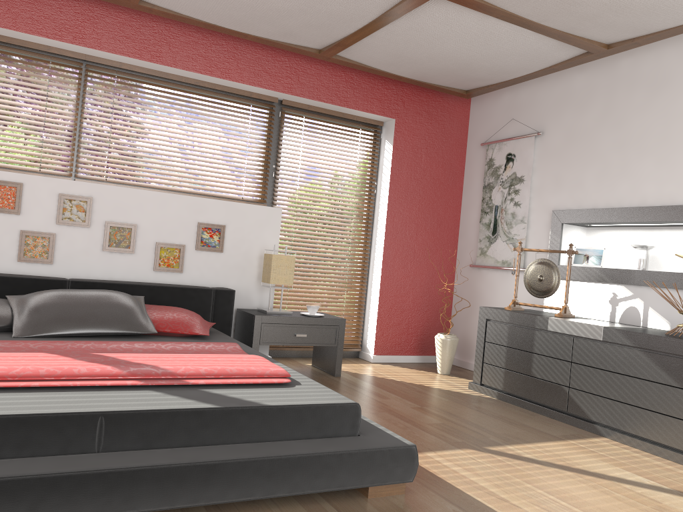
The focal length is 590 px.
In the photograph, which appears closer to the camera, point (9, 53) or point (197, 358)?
point (197, 358)

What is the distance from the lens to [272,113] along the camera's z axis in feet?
15.7

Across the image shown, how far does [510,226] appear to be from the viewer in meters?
4.85

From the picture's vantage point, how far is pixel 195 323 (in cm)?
351

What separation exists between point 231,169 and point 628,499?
11.3 feet

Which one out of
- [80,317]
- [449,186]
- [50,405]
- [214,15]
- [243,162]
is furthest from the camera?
[449,186]

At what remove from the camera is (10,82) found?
12.8 feet

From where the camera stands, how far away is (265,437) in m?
2.07

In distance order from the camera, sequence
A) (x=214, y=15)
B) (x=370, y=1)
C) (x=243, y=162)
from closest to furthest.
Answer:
(x=370, y=1) → (x=214, y=15) → (x=243, y=162)

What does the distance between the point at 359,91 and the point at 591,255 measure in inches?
88.4

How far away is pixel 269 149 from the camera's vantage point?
4763 mm

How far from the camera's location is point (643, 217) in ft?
12.5

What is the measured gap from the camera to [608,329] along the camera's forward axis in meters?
3.34

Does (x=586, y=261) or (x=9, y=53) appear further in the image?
(x=586, y=261)

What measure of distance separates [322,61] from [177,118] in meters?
1.25

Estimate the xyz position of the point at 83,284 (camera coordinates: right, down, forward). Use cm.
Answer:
(-162, 18, 372)

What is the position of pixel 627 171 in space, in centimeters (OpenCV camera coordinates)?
(191, -57, 396)

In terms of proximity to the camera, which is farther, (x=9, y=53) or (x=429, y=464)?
(x=9, y=53)

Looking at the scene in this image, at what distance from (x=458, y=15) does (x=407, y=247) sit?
2.15 metres

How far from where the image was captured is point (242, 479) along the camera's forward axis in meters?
1.87

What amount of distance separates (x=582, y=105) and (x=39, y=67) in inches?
151

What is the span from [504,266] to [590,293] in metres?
0.86

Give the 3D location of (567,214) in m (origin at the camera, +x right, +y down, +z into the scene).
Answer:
(1.66, -0.31, 4.34)
